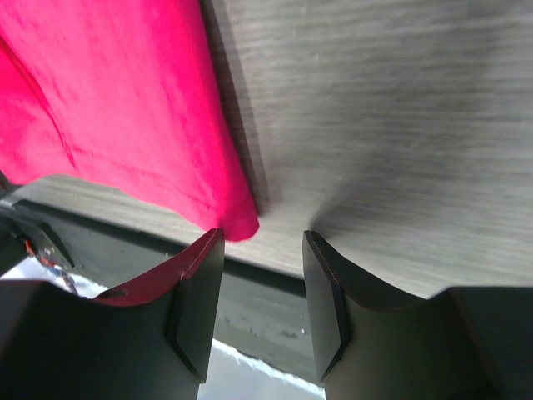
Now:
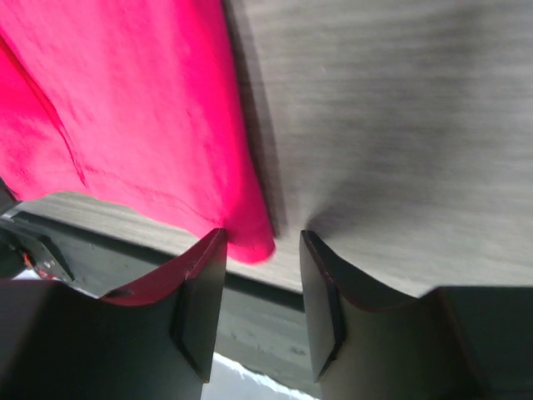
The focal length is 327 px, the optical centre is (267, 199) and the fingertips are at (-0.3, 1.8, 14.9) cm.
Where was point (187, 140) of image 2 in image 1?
[166, 114]
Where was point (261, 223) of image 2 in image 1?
[243, 200]
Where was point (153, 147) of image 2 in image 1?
[136, 123]
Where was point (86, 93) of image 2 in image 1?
[68, 70]
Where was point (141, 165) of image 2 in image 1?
[125, 144]
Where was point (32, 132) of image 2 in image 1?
[20, 113]
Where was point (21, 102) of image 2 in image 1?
[8, 82]
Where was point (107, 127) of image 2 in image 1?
[91, 105]
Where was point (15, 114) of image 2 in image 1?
[3, 95]
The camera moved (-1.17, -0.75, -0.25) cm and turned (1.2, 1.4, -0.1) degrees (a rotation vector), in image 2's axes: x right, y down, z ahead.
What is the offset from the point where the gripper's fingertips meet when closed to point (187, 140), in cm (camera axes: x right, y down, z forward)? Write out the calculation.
Match in image 1: (166, 114)
Lens distortion: small
Corrected for the turn = (166, 114) rotated by (-1.2, -1.4, 0.1) degrees = (158, 120)
Parallax in x = 158 - 187 = -29 px
Pixels from centre = 158 - 267 = -109 px
Depth = (focal length × move right - pixels from centre × move ahead) / parallax = (327 × (-1.17) - (-109) × (-0.25)) / (-29) = (-382.59 - 27.25) / (-29) = -409.84 / (-29) = 14.1 cm
Right of the camera = (x - centre x) × depth / focal length = (187 - 267) × 14.1 / 327 = -3.4 cm
Down from the camera = (y - centre y) × depth / focal length = (140 - 199) × 14.1 / 327 = -2.5 cm
From the fingertips = (right, down, depth) - fingertips = (-3.4, -2.5, 14.1) - (-0.3, 1.8, 14.9) = (-3.1, -4.3, -0.8) cm
Between the fingers? no
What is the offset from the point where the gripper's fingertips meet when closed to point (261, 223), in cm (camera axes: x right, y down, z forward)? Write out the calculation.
Match in image 1: (243, 200)
Lens distortion: small
Corrected for the turn = (243, 200) rotated by (-1.2, -1.4, 0.1) degrees = (235, 207)
Parallax in x = 235 - 261 = -26 px
Pixels from centre = 235 - 267 = -32 px
Depth = (focal length × move right - pixels from centre × move ahead) / parallax = (327 × (-1.17) - (-32) × (-0.25)) / (-26) = (-382.59 - 8) / (-26) = -390.59 / (-26) = 15.0 cm
Right of the camera = (x - centre x) × depth / focal length = (261 - 267) × 15.0 / 327 = -0.3 cm
Down from the camera = (y - centre y) × depth / focal length = (223 - 199) × 15.0 / 327 = 1.1 cm
From the fingertips = (right, down, depth) - fingertips = (-0.3, 1.1, 15.0) - (-0.3, 1.8, 14.9) = (0.0, -0.7, 0.1) cm
Between the fingers? maybe
